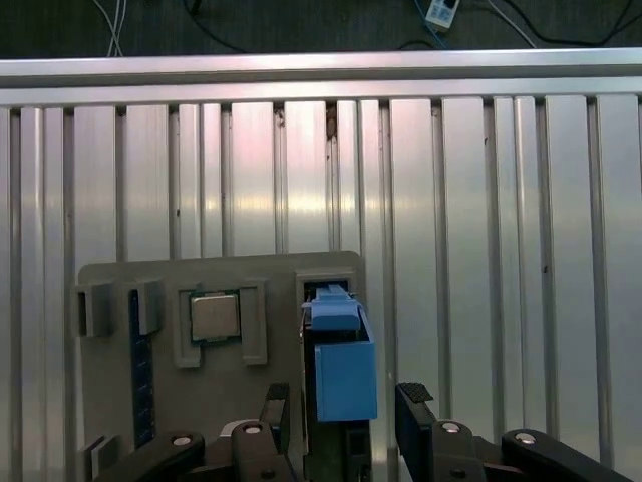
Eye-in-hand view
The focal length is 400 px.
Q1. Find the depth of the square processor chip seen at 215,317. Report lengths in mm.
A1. 278

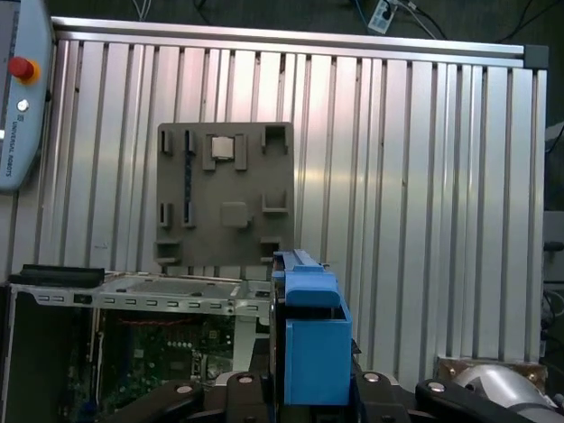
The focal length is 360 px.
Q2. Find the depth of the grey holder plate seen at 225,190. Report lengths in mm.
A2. 541

